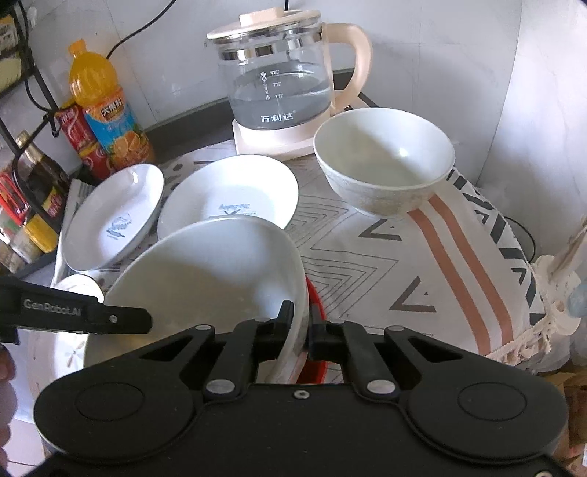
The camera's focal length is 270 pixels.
How far does the surface at (230, 163) lie from the point of view of this shot? Reply in plain English.
=> About 355 millimetres.
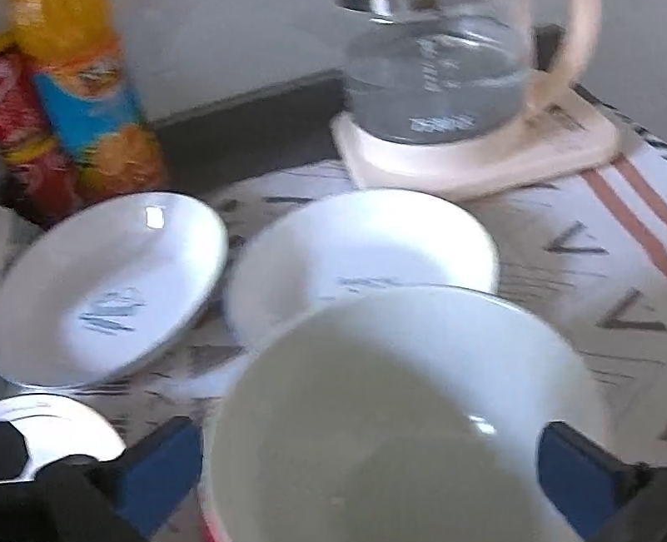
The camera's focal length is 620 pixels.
How far does the surface at (97, 398) lie from the point of view of this shot? Reply in plain English.
=> About 402 millimetres.
